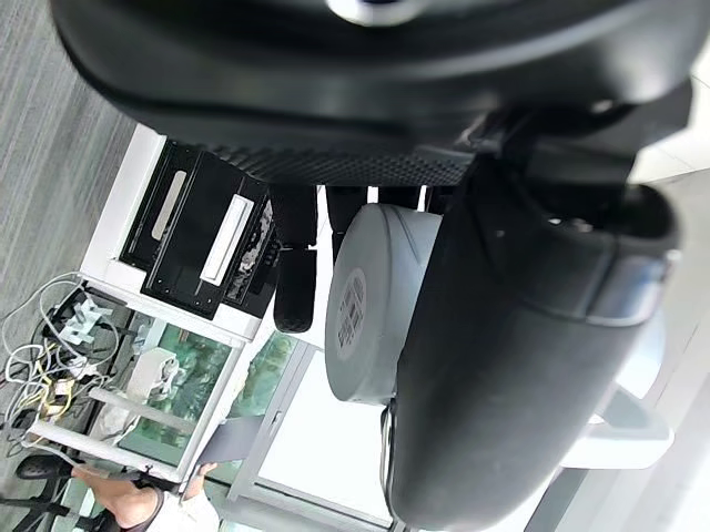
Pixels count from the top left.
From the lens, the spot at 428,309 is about 2.4 in away.
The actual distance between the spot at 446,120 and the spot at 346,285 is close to 2.8 in.
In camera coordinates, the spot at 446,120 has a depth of 2.0 in.
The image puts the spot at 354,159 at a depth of 3.2 in.
